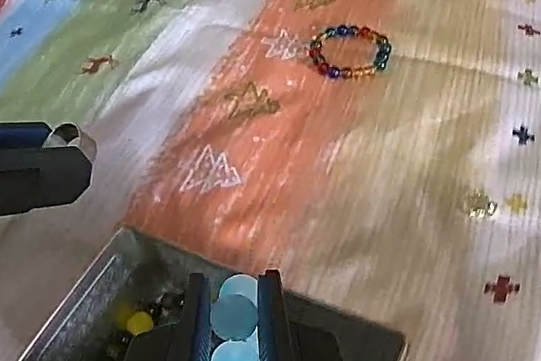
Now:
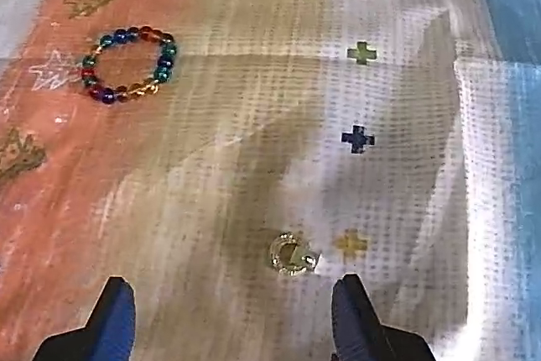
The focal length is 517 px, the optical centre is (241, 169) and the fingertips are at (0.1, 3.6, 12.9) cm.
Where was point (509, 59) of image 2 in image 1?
out of view
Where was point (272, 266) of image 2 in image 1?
[462, 210]
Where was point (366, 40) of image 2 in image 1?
[531, 69]
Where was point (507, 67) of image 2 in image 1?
out of view
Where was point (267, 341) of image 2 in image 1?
[454, 261]
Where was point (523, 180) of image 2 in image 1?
out of view
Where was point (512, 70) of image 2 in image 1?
out of view
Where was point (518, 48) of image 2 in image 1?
out of view
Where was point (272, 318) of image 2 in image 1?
[458, 246]
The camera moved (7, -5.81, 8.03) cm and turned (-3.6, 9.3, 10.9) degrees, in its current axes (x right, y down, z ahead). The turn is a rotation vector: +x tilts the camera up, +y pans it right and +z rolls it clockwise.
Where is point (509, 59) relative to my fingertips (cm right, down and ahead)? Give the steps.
Match in image 1: out of view, so can't triangulate
Depth ~ 26.4 cm
Right of the camera ~ 15.4 cm
Down from the camera ~ -6.3 cm
Offset = (right, down, depth) - fingertips = (15.4, -6.3, 26.4) - (0.1, 3.6, 12.9) = (15.3, -9.9, 13.5) cm
Would the fingertips close on that exact spot? no
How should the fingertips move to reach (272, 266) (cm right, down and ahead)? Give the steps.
Match in image 1: (462, 210)
Lens distortion: large, but it has little effect on this depth
Without the rotation = (462, 210) rotated by (3.6, -9.3, -10.9) degrees = (369, 144)
Shift in y = 144 - 266 = -122 px
Pixels from centre = 144 - 169 = -25 px
Depth = (focal length * move down - pixels from centre * move ahead) / shift = (517 * (-5.81) - (-25) * 8.03) / (-122) = (-3003.77 - (-200.75)) / (-122) = -2803.02 / (-122) = 23.0 cm
Right of the camera = (x - centre x) * depth / focal length = (272 - 241) * 23.0 / 517 = 1.4 cm
Down from the camera = (y - centre y) * depth / focal length = (266 - 169) * 23.0 / 517 = 4.3 cm
Offset = (right, down, depth) - fingertips = (1.4, 4.3, 23.0) - (0.1, 3.6, 12.9) = (1.3, 0.7, 10.1) cm
Would the fingertips close on that exact spot? no
